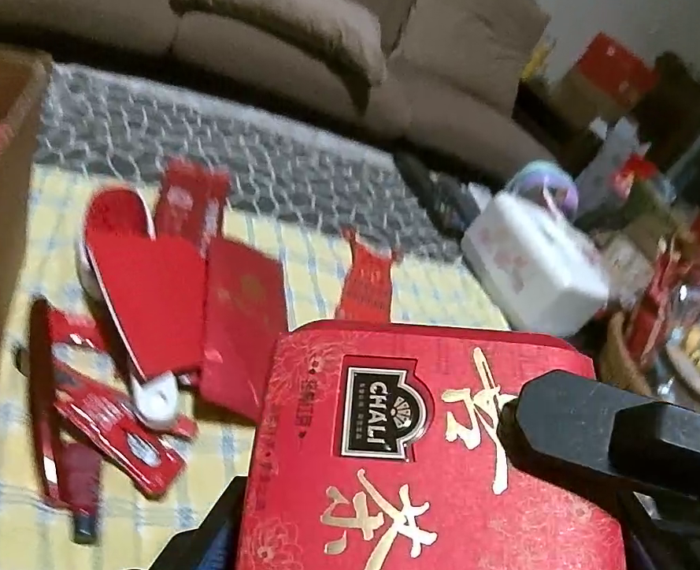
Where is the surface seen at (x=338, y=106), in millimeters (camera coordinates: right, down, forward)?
(-36, -424, 1101)

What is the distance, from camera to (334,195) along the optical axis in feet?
1.872

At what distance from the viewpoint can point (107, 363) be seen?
0.886ft

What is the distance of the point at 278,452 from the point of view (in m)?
0.087

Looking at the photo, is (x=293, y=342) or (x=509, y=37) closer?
(x=293, y=342)

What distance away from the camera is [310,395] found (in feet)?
0.311

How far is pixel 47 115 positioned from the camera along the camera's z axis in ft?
1.378

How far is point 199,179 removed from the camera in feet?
1.455

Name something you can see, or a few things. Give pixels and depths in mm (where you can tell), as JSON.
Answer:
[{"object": "wicker basket", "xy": [628, 359]}, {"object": "white case", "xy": [534, 265], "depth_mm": 519}, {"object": "red tea box", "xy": [431, 478], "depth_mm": 82}, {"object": "brown sofa", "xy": [253, 59], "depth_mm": 984}]

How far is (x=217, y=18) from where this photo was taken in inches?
37.04

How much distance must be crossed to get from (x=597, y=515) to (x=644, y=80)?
2.492 m

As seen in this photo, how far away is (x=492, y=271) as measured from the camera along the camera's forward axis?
56.8 centimetres

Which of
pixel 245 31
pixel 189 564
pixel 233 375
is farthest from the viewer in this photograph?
pixel 245 31

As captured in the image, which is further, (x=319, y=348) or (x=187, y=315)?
(x=187, y=315)

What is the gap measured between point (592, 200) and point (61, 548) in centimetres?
87.3

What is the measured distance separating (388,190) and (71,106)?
0.426 m

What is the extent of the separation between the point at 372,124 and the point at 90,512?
1103mm

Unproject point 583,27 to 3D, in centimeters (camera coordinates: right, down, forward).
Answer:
(107.4, -131.9, 196.2)
